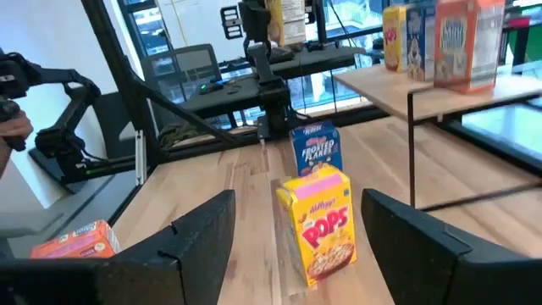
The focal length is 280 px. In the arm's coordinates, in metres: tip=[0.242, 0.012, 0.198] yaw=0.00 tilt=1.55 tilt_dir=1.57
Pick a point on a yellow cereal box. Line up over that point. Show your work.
Yellow cereal box: pixel (315, 195)
Where the gripper would land: below the image
Error right in the image ≈ 0.013 m
Error up in the image ≈ 0.153 m
Image right, in the arm's axes = (cos(yaw), sin(yaw)) = (cos(0.00), sin(0.00)) = (1.000, 0.000)
Image up, in the arm's axes = (-sin(yaw), cos(yaw)) = (0.000, 1.000)
Move = error right × image right + error up × image up = 0.013 × (1.000, 0.000) + 0.153 × (0.000, 1.000) = (0.013, 0.153) m
New position = tip + move = (0.242, 0.012) + (0.013, 0.153) = (0.255, 0.165) m
Length of the move = √(0.013² + 0.153²) = 0.154 m
Lined up already (within 0.02 m)? 0.154 ≥ 0.02, so no
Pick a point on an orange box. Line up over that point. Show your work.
Orange box: pixel (469, 18)
Where the gripper would land: below the image
Error right in the image ≈ 0.245 m
Error up in the image ≈ 0.285 m
Image right, in the arm's axes = (cos(yaw), sin(yaw)) = (cos(0.00), sin(0.00)) = (1.000, 0.000)
Image up, in the arm's axes = (-sin(yaw), cos(yaw)) = (0.000, 1.000)
Move = error right × image right + error up × image up = 0.245 × (1.000, 0.000) + 0.285 × (0.000, 1.000) = (0.245, 0.285) m
New position = tip + move = (0.242, 0.012) + (0.245, 0.285) = (0.487, 0.297) m
Length of the move = √(0.245² + 0.285²) = 0.376 m
Lined up already (within 0.02 m)? 0.376 ≥ 0.02, so no
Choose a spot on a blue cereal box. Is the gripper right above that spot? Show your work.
Blue cereal box: pixel (315, 139)
Where the gripper would land: below the image
Error right in the image ≈ 0.034 m
Error up in the image ≈ 0.314 m
Image right, in the arm's axes = (cos(yaw), sin(yaw)) = (cos(0.00), sin(0.00)) = (1.000, 0.000)
Image up, in the arm's axes = (-sin(yaw), cos(yaw)) = (0.000, 1.000)
Move = error right × image right + error up × image up = 0.034 × (1.000, 0.000) + 0.314 × (0.000, 1.000) = (0.034, 0.314) m
New position = tip + move = (0.242, 0.012) + (0.034, 0.314) = (0.276, 0.326) m
Length of the move = √(0.034² + 0.314²) = 0.316 m
Lined up (within 0.02 m)? 0.316 ≥ 0.02, so no
